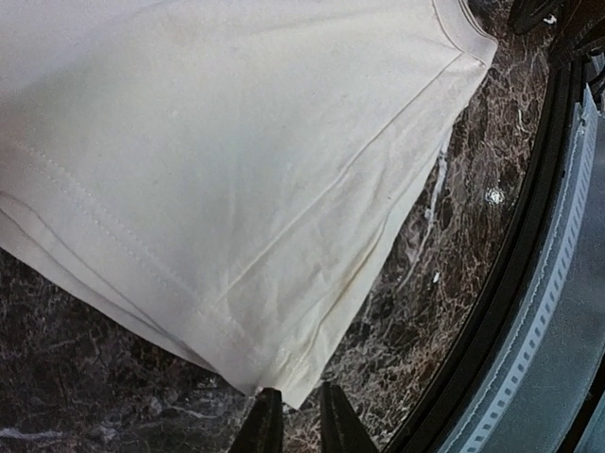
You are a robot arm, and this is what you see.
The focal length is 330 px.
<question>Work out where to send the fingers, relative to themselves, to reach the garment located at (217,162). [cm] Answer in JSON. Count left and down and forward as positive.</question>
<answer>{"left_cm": 2.6, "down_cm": -6.6, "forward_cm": 3.5}</answer>
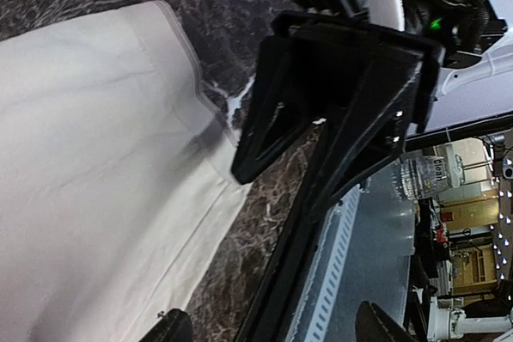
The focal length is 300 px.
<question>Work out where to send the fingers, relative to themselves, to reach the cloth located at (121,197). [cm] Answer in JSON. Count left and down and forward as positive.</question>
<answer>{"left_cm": 8.2, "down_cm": -1.2, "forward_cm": 6.4}</answer>
